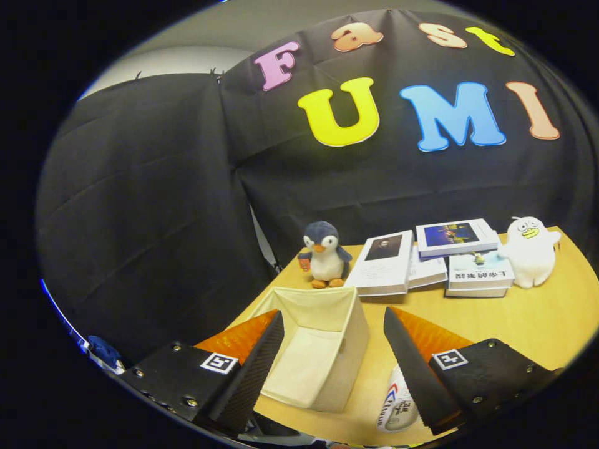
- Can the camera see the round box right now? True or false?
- false
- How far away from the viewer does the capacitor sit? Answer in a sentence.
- I can't spot any capacitor.
